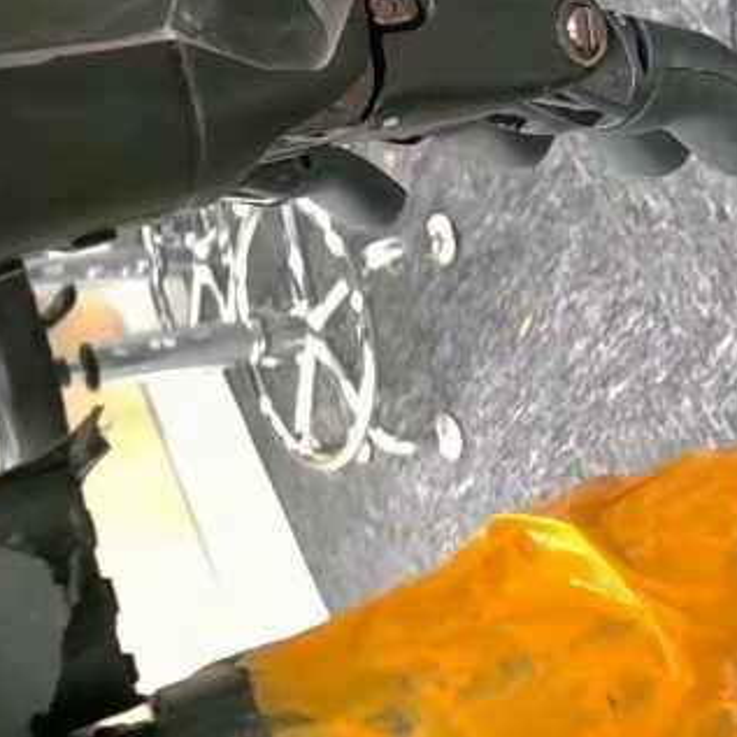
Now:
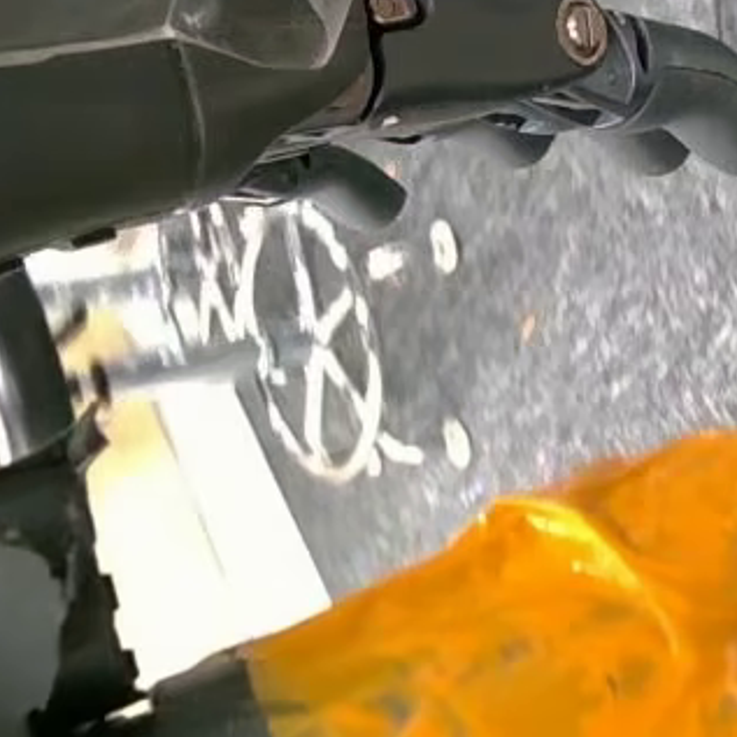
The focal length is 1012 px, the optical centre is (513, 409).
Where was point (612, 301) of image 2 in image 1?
[612, 303]
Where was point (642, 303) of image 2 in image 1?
[643, 307]
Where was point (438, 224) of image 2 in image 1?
[436, 217]
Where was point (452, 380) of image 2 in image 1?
[446, 373]
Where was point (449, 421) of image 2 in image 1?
[442, 416]
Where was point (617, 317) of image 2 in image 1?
[616, 320]
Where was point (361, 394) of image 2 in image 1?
[353, 385]
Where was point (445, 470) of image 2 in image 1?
[436, 464]
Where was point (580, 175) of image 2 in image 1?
[583, 176]
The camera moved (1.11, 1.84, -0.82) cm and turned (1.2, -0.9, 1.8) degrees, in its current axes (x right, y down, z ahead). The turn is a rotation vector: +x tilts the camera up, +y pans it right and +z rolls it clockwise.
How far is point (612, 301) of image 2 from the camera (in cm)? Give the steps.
Same point in image 1: (612, 303)
Lens distortion: small
Without the rotation = (612, 303) rotated by (-1.2, 0.9, -1.8) degrees = (625, 321)
Parallax in y = 321 - 301 = 20 px
Pixels from centre = 321 - 409 = -88 px
Depth = (focal length * move down - pixels from centre * move ahead) / parallax = (1012 * 1.84 - (-88) * (-0.82)) / 20 = (1862.08 - 72.16) / 20 = 1789.92 / 20 = 89.5 cm
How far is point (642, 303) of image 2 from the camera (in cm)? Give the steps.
Same point in image 1: (643, 307)
Lens distortion: small
Without the rotation = (643, 307) rotated by (-1.2, 0.9, -1.8) degrees = (656, 324)
Parallax in y = 324 - 303 = 21 px
Pixels from centre = 324 - 409 = -85 px
Depth = (focal length * move down - pixels from centre * move ahead) / parallax = (1012 * 1.84 - (-85) * (-0.82)) / 21 = (1862.08 - 69.7) / 21 = 1792.38 / 21 = 85.4 cm
